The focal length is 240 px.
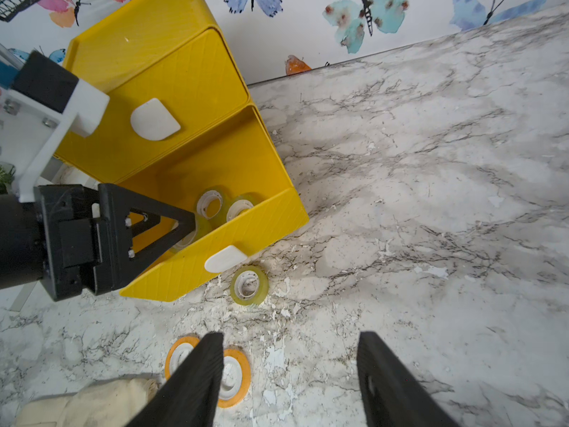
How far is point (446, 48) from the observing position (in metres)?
0.407

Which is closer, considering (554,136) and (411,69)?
(554,136)

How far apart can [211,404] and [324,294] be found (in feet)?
0.733

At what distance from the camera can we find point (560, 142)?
0.284 meters

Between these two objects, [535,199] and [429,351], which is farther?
[535,199]

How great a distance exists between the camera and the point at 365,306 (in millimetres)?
273

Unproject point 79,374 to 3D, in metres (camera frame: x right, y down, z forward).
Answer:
(-0.300, 0.219, 0.348)

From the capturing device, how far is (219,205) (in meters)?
0.293

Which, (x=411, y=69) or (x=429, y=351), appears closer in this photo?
(x=429, y=351)

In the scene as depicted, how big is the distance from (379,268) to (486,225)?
0.126 meters

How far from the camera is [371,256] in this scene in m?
0.295

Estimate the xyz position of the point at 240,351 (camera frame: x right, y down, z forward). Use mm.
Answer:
(-53, 156, 290)

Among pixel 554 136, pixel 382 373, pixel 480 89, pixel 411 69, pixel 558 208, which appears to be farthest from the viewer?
pixel 411 69

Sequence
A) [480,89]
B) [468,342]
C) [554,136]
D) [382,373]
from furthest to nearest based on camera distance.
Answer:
1. [480,89]
2. [554,136]
3. [468,342]
4. [382,373]

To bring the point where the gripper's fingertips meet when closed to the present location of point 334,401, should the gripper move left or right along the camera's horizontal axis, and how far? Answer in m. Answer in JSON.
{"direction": "right", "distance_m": 0.050}

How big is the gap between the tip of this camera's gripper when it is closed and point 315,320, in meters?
0.202

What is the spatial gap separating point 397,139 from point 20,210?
40.1 cm

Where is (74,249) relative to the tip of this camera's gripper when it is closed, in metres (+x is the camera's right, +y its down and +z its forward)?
(-0.122, -0.030, 0.043)

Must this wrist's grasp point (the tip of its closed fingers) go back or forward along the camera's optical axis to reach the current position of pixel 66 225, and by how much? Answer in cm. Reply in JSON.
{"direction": "forward", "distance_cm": 4.1}

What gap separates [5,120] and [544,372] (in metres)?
0.443

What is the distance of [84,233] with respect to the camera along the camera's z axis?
142mm

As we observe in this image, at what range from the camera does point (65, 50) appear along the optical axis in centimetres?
53.8

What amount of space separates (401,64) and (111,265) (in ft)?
1.639

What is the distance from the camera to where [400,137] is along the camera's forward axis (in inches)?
14.05

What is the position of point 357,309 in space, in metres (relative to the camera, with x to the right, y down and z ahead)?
(0.084, 0.102, 0.274)

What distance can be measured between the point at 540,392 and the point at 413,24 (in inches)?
20.45

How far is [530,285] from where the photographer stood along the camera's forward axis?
0.237 m
